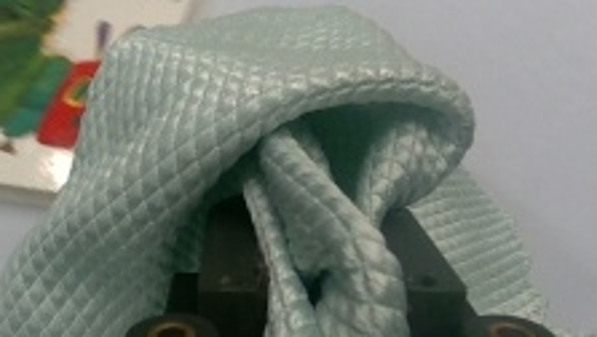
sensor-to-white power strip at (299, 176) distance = Not in view.
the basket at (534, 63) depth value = Basket not visible.
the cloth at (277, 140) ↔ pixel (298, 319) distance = 2.8 cm.
